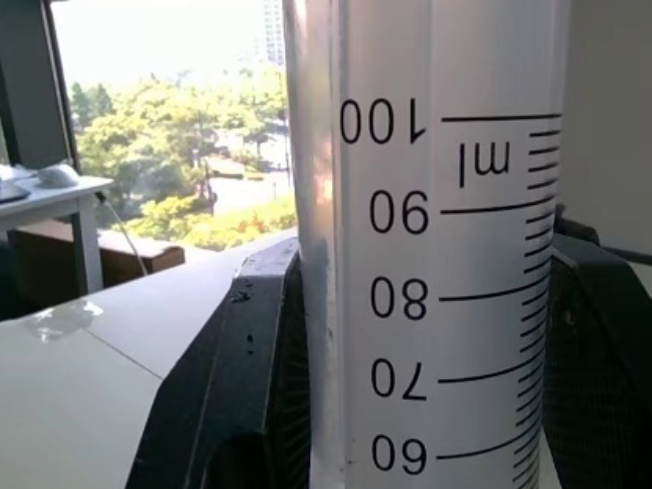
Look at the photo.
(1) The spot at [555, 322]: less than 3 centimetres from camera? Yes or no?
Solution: No.
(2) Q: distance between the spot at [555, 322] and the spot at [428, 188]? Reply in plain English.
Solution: About 3 centimetres.
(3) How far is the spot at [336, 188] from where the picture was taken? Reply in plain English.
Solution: Roughly 7 centimetres.
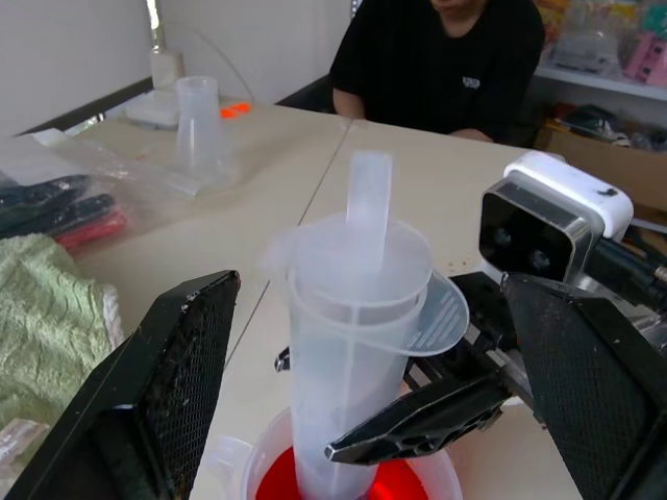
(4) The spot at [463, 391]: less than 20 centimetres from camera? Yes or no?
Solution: Yes.
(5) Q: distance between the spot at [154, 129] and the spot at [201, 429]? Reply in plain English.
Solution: About 68 centimetres.
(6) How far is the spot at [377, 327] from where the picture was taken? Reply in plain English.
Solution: Roughly 11 centimetres.
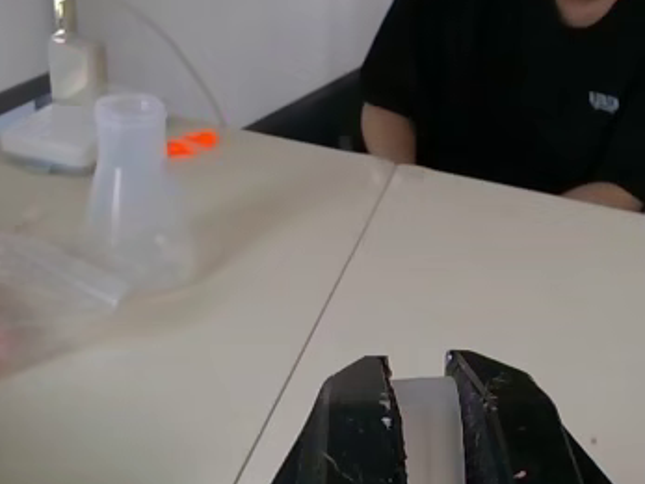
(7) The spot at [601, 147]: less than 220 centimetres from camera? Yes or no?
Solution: Yes.
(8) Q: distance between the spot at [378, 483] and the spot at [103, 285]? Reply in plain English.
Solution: About 43 centimetres.
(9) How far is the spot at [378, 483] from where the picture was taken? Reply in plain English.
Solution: Roughly 7 centimetres.
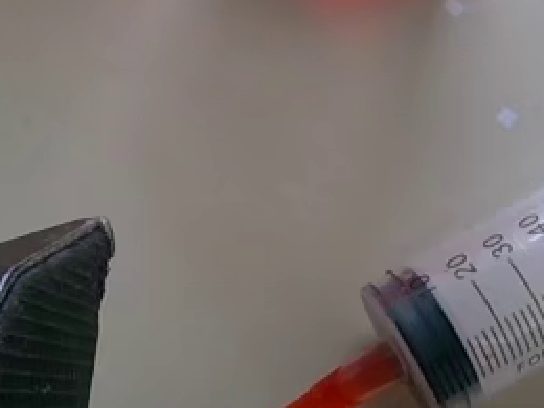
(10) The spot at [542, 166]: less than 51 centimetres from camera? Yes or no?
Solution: Yes.
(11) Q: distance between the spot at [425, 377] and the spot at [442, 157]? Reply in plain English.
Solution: About 7 centimetres.
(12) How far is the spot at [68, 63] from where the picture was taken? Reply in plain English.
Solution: Roughly 25 centimetres.
